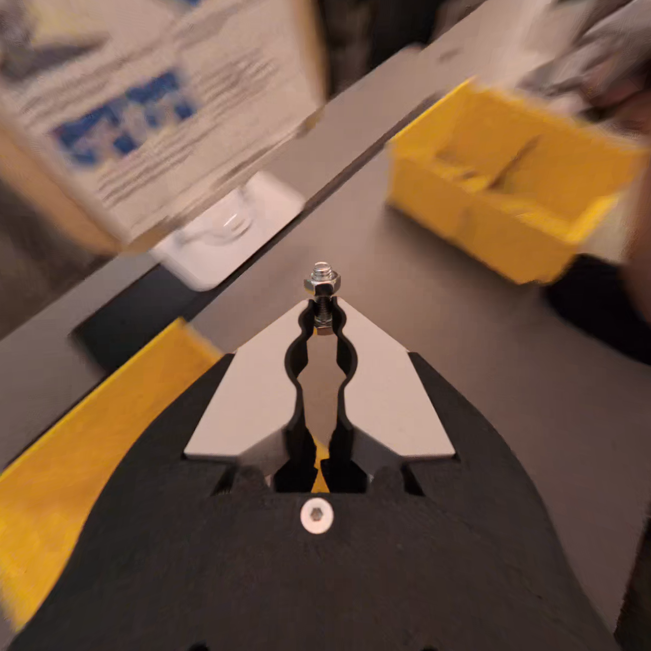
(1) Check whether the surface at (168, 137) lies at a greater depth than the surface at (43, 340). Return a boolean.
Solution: false
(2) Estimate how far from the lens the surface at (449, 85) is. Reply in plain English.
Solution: The estimated depth of the surface at (449, 85) from the camera is 24.3 inches.
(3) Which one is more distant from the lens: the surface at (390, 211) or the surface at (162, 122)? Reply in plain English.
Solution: Between the surface at (390, 211) and the surface at (162, 122), the more distant from the lens is the surface at (390, 211).
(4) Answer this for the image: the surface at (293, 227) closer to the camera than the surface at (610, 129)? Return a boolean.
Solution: true
